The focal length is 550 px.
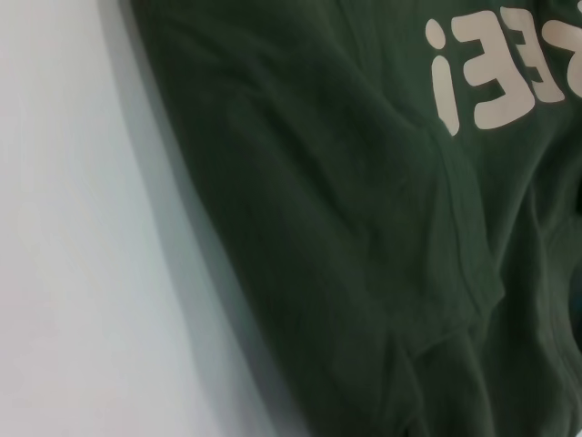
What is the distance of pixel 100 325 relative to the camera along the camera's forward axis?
0.502 feet

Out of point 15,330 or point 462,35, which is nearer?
point 15,330

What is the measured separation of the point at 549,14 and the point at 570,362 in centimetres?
17.4

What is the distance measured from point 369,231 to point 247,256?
0.045 m

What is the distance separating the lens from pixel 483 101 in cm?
25.8

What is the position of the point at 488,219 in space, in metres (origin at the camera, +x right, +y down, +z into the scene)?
(0.088, -0.001, 0.241)

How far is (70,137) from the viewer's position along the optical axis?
0.154 meters

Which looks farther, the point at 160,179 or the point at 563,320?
the point at 563,320

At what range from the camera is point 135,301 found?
6.27 inches

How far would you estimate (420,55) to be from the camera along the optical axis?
0.779ft

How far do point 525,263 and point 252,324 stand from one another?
13.8cm

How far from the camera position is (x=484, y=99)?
259 mm

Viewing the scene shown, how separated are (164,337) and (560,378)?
0.555 feet

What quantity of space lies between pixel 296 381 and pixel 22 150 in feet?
0.355

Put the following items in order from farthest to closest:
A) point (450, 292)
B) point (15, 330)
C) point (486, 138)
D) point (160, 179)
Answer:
point (486, 138)
point (450, 292)
point (160, 179)
point (15, 330)

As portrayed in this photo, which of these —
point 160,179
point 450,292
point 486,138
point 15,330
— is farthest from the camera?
point 486,138

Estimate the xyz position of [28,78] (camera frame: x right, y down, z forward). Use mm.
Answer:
(-69, -38, 150)

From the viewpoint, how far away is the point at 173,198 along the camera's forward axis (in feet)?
0.555

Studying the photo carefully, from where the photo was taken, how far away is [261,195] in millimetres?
172

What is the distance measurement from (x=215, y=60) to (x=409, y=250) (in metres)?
0.095

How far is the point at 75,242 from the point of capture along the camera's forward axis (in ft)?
0.498

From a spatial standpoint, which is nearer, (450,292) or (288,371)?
(288,371)

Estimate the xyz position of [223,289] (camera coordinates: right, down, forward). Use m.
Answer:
(-0.020, 0.021, 0.175)
